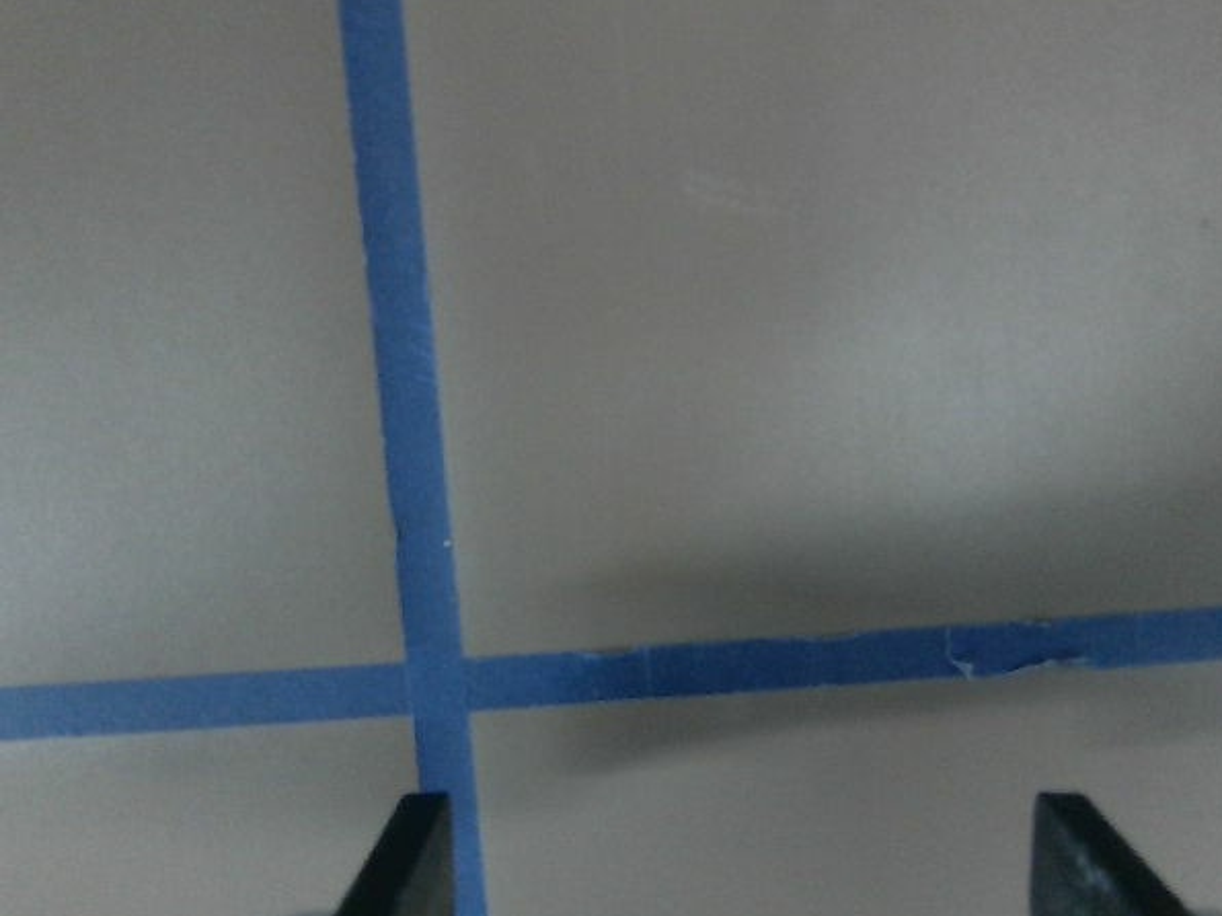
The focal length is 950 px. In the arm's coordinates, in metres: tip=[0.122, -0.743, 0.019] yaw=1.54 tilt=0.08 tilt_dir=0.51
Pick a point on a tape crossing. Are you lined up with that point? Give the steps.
Tape crossing: pixel (430, 689)
Spot straight below the gripper: (726, 767)
Error right in the image ≈ -0.054 m
Error up in the image ≈ 0.017 m
Image right, in the arm's axes = (cos(yaw), sin(yaw)) = (cos(1.54), sin(1.54)) = (0.031, 1.000)
Image up, in the arm's axes = (-sin(yaw), cos(yaw)) = (-1.000, 0.031)
Move = error right · image right + error up · image up = -0.054 · (0.031, 1.000) + 0.017 · (-1.000, 0.031) = (-0.019, -0.053) m
Target = tip + move = (0.122, -0.743) + (-0.019, -0.053) = (0.103, -0.796) m
Length of the move = √((-0.019)² + (-0.053)²) = 0.056 m
Lined up (within 0.02 m)? 0.056 ≥ 0.02, so no
